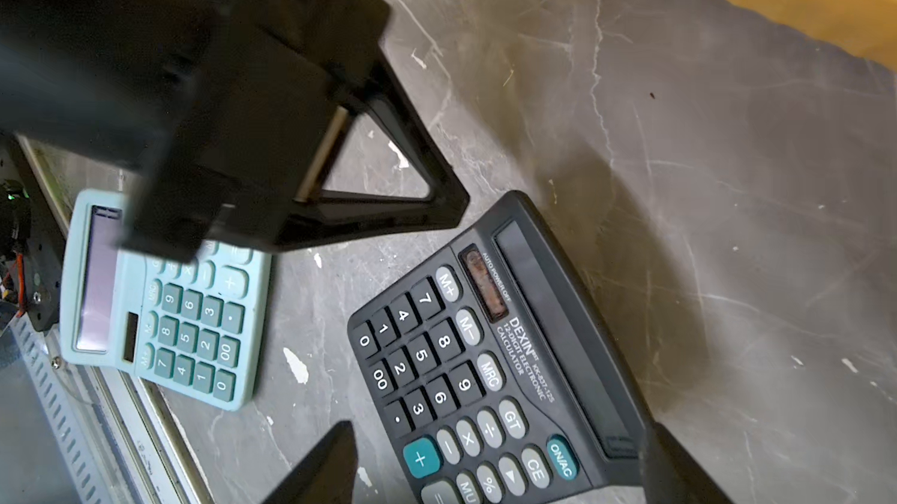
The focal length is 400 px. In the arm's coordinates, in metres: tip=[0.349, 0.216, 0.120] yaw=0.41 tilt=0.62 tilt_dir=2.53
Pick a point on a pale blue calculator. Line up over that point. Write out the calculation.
Pale blue calculator: pixel (161, 319)
Going straight down, the gripper lands at: (558, 354)
Error right in the picture ~ -0.282 m
Error up in the picture ~ -0.009 m, after correcting for the viewing angle (in raw pixels, the point is above the landing spot)
Picture right, in the arm's axes = (cos(yaw), sin(yaw)) = (cos(0.41), sin(0.41)) = (0.917, 0.399)
Picture up, in the arm's axes = (-sin(yaw), cos(yaw)) = (-0.399, 0.917)
Move = error right * picture right + error up * picture up = -0.282 * (0.917, 0.399) + (-0.009) * (-0.399, 0.917) = (-0.255, -0.121) m
Target = tip + move = (0.349, 0.216) + (-0.255, -0.121) = (0.094, 0.095) m
Length of the move = sqrt((-0.255)**2 + (-0.121)**2) = 0.282 m
Lined up before the move (within 0.02 m)? 0.282 >= 0.02, so no
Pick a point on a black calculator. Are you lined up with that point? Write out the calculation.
Black calculator: pixel (509, 404)
Going straight down, the gripper lands at: (558, 354)
Error right in the picture ~ -0.024 m
Error up in the picture ~ -0.025 m
Picture right, in the arm's axes = (cos(yaw), sin(yaw)) = (cos(0.41), sin(0.41)) = (0.917, 0.399)
Picture up, in the arm's axes = (-sin(yaw), cos(yaw)) = (-0.399, 0.917)
Move = error right * picture right + error up * picture up = -0.024 * (0.917, 0.399) + (-0.025) * (-0.399, 0.917) = (-0.012, -0.033) m
Target = tip + move = (0.349, 0.216) + (-0.012, -0.033) = (0.337, 0.183) m
Length of the move = sqrt((-0.012)**2 + (-0.033)**2) = 0.035 m
Lined up (within 0.02 m)? 0.035 >= 0.02, so no
